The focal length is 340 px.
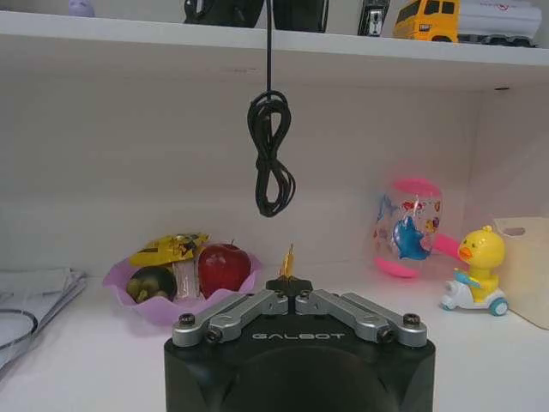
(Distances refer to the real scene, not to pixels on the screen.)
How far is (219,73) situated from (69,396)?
41.2cm

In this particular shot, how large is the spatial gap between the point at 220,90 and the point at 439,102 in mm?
403

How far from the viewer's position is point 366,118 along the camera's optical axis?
0.601 meters

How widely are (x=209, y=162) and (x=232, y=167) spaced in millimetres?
40

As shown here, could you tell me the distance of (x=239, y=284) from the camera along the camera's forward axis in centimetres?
47.3

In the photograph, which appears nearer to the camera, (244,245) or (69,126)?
(69,126)

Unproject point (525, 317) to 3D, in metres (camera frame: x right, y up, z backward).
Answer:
(0.352, -0.150, -0.462)

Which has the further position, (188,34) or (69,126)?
(69,126)

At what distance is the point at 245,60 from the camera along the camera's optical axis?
374 mm

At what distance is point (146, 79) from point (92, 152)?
0.145 m

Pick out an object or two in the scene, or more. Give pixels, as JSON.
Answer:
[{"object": "fruit bowl", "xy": [176, 296]}]

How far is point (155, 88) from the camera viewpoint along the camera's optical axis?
20.74 inches

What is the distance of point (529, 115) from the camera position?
1.776 feet

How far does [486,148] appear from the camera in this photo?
0.626m

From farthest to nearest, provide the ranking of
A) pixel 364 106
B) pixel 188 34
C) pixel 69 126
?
pixel 364 106 > pixel 69 126 > pixel 188 34

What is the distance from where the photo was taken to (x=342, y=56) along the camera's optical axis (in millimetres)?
348

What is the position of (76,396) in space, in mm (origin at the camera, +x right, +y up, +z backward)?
(-189, -181, -322)

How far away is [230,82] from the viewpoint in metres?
0.545
